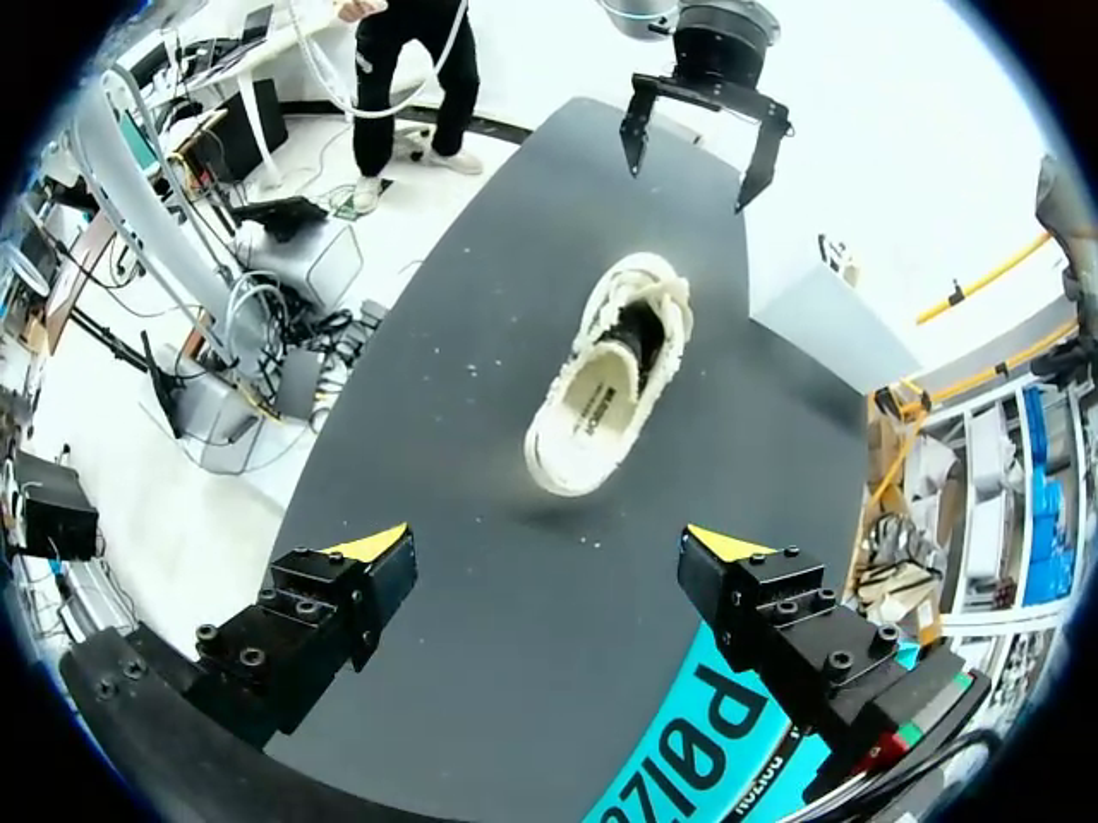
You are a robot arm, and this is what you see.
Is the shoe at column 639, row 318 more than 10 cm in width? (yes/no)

No

